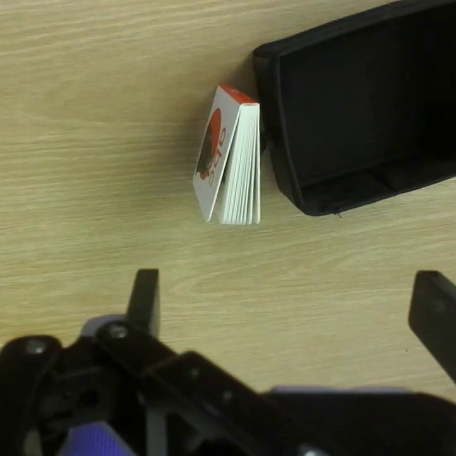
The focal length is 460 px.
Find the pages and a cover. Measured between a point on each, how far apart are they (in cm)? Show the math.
Pages: at (244, 167), depth ~ 33.1 cm
Cover: at (216, 152), depth ~ 34.9 cm
Gap in the image plane ~ 2.4 cm
Depth gap = 34.9 - 33.1 = 1.8 cm
Distance = sqrt(gap in the image plane**2 + depth gap**2) = sqrt(2.4**2 + 1.8**2) = 3.0 cm
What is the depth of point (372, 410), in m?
0.09
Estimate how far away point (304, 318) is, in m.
0.51
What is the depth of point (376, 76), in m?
0.40
